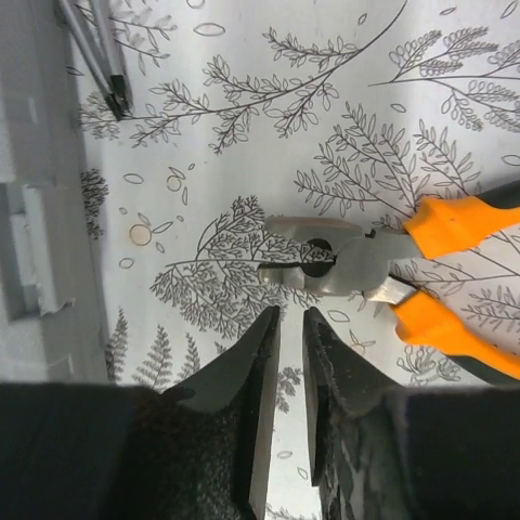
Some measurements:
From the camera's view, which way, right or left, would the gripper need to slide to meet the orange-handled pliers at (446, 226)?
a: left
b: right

b

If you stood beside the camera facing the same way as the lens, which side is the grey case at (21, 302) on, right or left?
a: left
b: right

a

